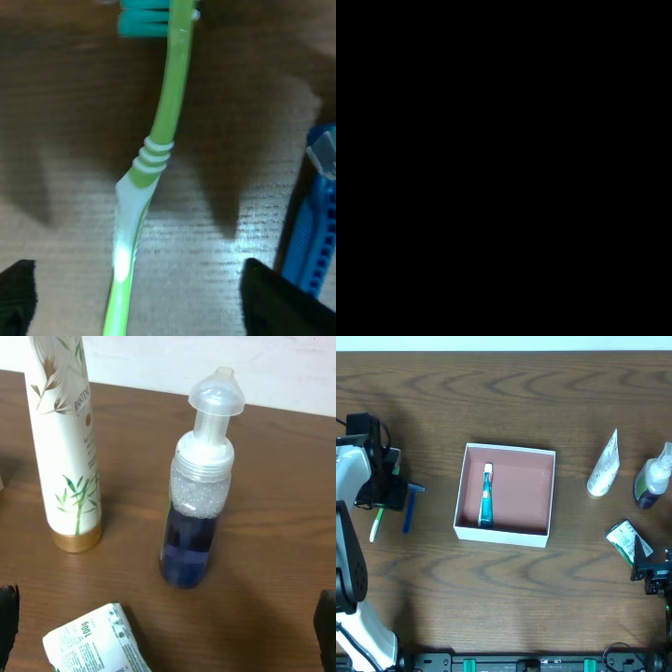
Before approaching the razor seen at (316,224), the arm must first move 2.3 in right and 0.6 in up.
In the gripper frame, the vertical correction needed to align with the toothbrush handle seen at (153,159) is 1.4 in up.
The side-to-side move that centers the gripper on the toothbrush handle seen at (153,159) is 0.3 in right.
Only counting the approach direction, the razor seen at (316,224) is forward of the fingertip plane by 0.2 in.
